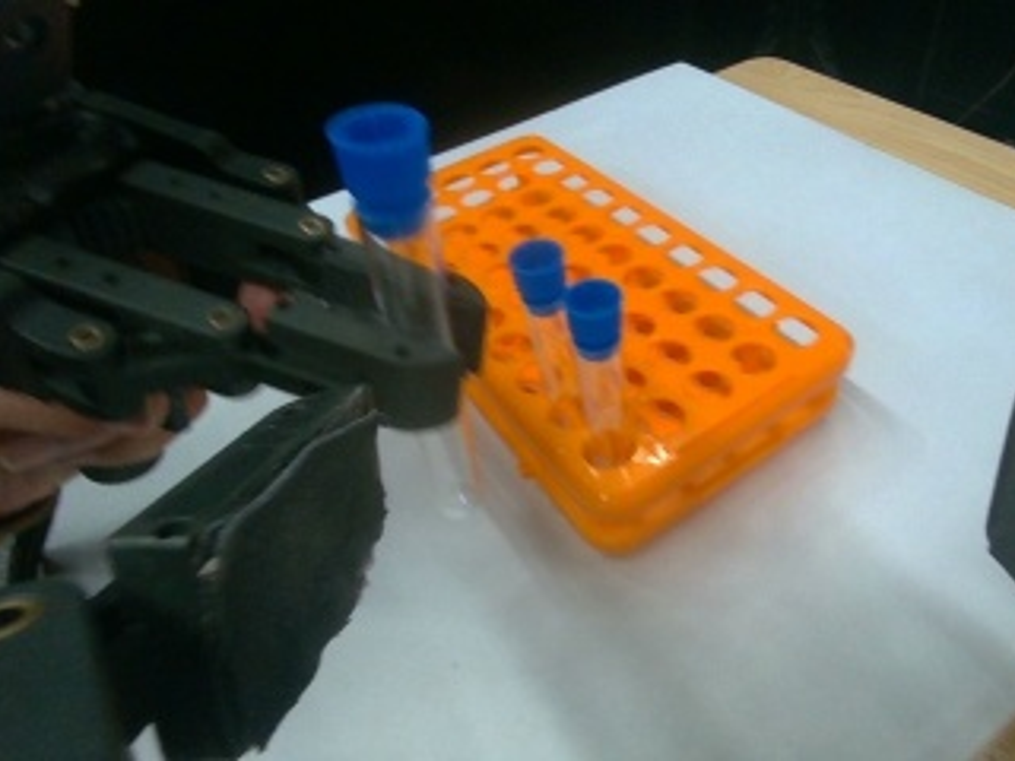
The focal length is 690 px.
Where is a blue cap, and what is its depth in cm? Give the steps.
Position in the image: (375, 131)
Edges: (375, 102), (384, 235)
Apparent size = √((384 - 375)² + (235 - 102)²) = 133 px
True size ≈ 2.3 cm
Depth = focal length · true size / apparent size = 690 · 2.3 / 133 = 11.9 cm
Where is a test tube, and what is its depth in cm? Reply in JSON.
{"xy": [537, 258], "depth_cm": 19.8}
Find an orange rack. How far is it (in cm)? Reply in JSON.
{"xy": [734, 356], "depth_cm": 26.6}
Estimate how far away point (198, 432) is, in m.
0.323
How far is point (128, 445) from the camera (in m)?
0.191
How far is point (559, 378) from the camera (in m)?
0.238
